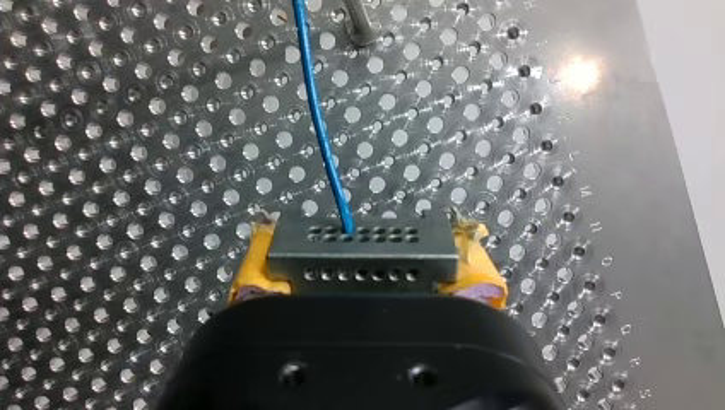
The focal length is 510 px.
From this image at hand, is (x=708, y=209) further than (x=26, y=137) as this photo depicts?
No

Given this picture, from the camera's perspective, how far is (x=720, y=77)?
0.26 m

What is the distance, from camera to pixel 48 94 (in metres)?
0.29

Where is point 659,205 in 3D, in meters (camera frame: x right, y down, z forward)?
(0.158, -0.003, 0.272)

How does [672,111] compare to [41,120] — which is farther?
[41,120]

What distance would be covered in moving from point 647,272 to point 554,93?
109mm

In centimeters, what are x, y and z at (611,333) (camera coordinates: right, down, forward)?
(13.8, 6.8, 28.4)

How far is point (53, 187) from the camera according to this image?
29.7 centimetres

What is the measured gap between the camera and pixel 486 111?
0.889 ft

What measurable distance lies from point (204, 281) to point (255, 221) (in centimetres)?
4.7

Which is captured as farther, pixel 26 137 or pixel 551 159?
pixel 26 137

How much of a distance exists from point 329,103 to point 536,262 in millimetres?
143

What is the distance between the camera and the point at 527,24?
263 mm

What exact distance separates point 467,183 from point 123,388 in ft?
0.78

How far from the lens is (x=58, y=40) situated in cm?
28.3

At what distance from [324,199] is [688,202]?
19.3 cm

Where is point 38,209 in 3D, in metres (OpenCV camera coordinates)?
(-0.188, -0.001, 0.299)

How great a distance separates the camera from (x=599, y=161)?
271 mm

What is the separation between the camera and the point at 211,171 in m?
0.29

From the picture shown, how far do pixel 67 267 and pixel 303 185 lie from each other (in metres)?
0.15

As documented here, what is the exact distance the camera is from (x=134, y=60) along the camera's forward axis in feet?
0.92
